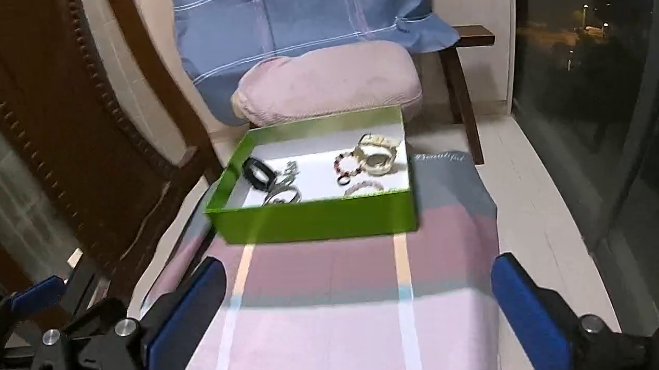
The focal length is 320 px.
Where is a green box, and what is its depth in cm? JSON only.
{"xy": [390, 210], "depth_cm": 37.0}
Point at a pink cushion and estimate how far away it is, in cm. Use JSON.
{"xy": [366, 74], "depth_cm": 63.4}
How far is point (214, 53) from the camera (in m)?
1.01
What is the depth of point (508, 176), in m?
1.05
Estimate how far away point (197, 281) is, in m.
0.09
